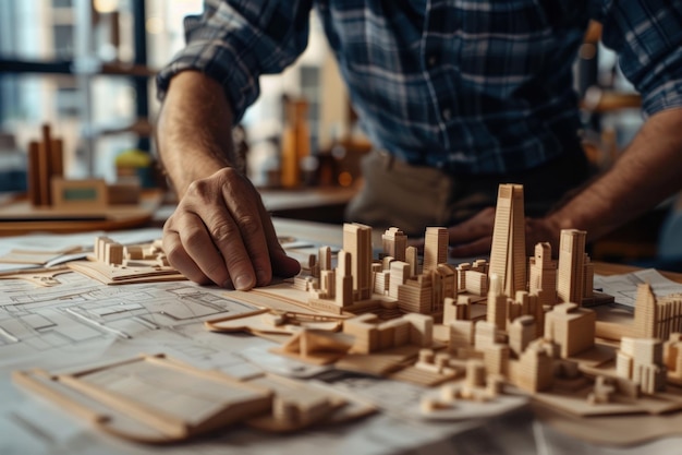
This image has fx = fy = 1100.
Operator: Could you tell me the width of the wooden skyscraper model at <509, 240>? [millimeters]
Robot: 36 millimeters
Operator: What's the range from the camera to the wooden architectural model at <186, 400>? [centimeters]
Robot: 96.8 centimeters
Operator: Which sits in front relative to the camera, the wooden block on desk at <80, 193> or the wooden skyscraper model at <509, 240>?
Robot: The wooden skyscraper model
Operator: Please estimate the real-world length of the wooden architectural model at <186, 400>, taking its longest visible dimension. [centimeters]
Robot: 31.8 centimeters
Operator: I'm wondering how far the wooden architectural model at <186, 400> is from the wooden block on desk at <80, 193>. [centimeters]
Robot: 108.1 centimeters
